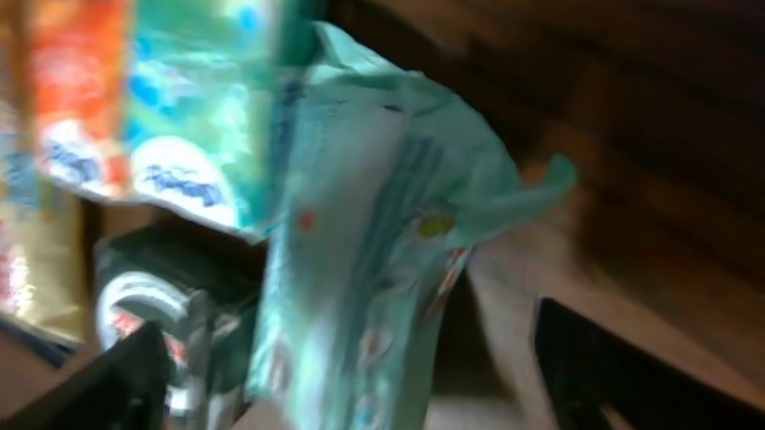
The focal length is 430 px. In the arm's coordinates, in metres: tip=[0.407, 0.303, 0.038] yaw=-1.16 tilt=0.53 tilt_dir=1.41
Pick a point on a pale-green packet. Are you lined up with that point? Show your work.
Pale-green packet: pixel (369, 218)
Where the gripper would land: (349, 335)
Offset right in the picture ≈ 0.006 m
Offset up in the picture ≈ 0.029 m
Picture right, in the arm's axes = (cos(yaw), sin(yaw)) = (cos(-1.16), sin(-1.16)) = (0.399, -0.917)
Picture up, in the arm's axes = (-sin(yaw), cos(yaw)) = (0.917, 0.399)
Move = offset right · picture right + offset up · picture up = 0.006 · (0.399, -0.917) + 0.029 · (0.917, 0.399) = (0.029, 0.006) m
Target = tip + move = (0.407, 0.303) + (0.029, 0.006) = (0.436, 0.309) m
Distance to move = √(0.029² + 0.006²) = 0.030 m
Lined up (within 0.02 m)? 0.030 ≥ 0.02, so no
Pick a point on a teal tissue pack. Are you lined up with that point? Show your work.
Teal tissue pack: pixel (205, 99)
Where the gripper would land: (349, 335)
Offset right in the picture ≈ -0.042 m
Offset up in the picture ≈ 0.056 m
Picture right, in the arm's axes = (cos(yaw), sin(yaw)) = (cos(-1.16), sin(-1.16)) = (0.399, -0.917)
Picture up, in the arm's axes = (-sin(yaw), cos(yaw)) = (0.917, 0.399)
Move = offset right · picture right + offset up · picture up = -0.042 · (0.399, -0.917) + 0.056 · (0.917, 0.399) = (0.035, 0.061) m
Target = tip + move = (0.407, 0.303) + (0.035, 0.061) = (0.442, 0.364) m
Distance to move = √(0.035² + 0.061²) = 0.070 m
Lined up (within 0.02 m)? 0.070 ≥ 0.02, so no
